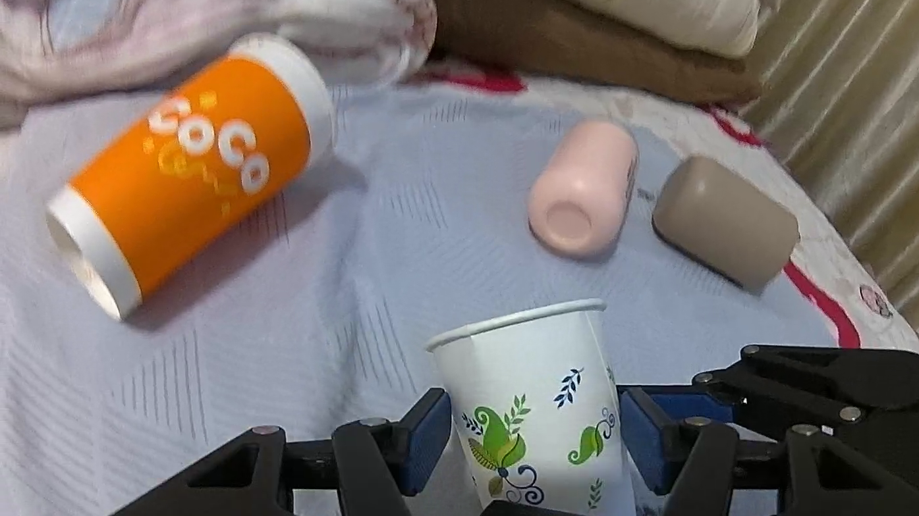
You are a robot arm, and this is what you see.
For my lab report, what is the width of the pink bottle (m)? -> 0.060 m
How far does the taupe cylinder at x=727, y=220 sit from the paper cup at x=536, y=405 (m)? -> 0.270 m
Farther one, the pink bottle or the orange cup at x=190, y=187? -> the pink bottle
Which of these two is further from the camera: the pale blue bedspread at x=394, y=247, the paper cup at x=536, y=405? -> the pale blue bedspread
